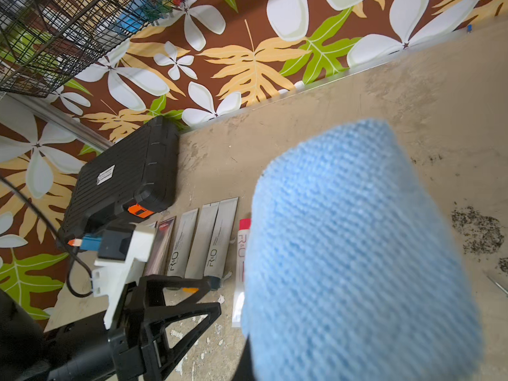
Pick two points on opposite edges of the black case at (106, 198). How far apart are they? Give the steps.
Physical size: about 38.4 cm
Edges: (58, 231), (178, 150)
Size in the image = sqrt((178 - 58)^2 + (231 - 150)^2) = 145 px
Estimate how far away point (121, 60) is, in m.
0.54
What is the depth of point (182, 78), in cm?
57.1
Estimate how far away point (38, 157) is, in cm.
66.2
